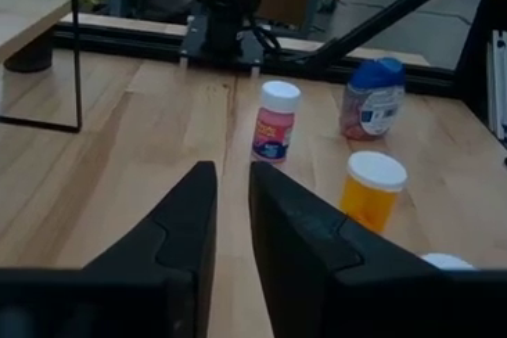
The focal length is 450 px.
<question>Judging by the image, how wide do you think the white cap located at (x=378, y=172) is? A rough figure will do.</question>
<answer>roughly 5 cm</answer>
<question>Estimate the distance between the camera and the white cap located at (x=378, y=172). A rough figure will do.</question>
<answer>roughly 35 cm</answer>
